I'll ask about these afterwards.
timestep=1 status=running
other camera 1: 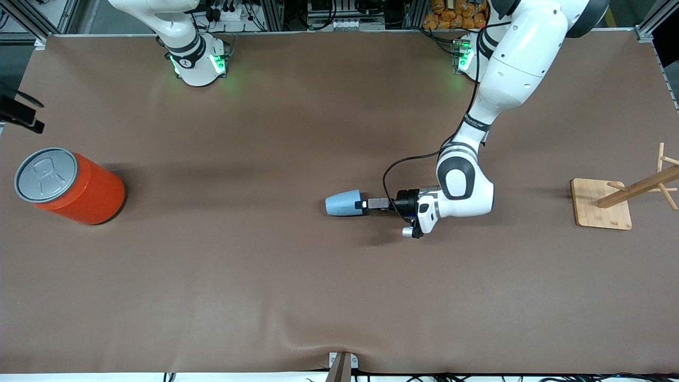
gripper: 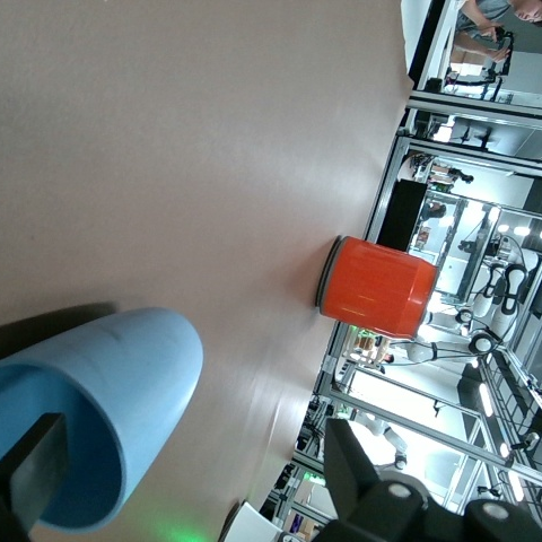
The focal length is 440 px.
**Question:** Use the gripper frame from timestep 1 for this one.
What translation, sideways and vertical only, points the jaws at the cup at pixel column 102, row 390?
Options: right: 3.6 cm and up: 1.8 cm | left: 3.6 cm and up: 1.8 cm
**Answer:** left: 3.6 cm and up: 1.8 cm

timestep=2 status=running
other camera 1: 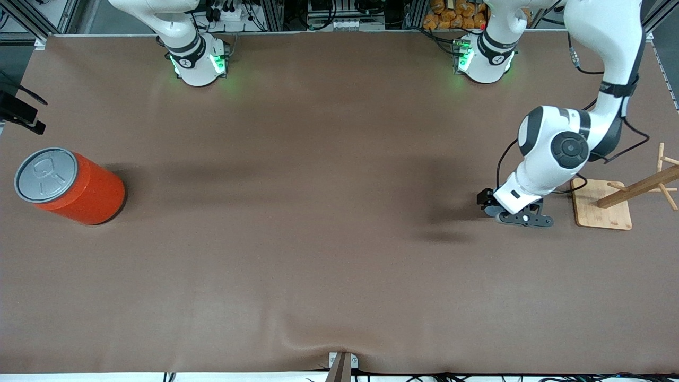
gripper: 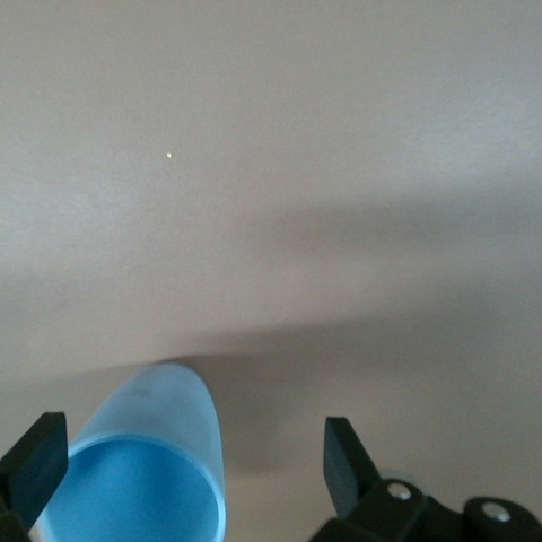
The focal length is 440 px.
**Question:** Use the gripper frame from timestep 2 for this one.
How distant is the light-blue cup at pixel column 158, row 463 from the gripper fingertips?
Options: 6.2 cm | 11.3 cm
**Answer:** 11.3 cm

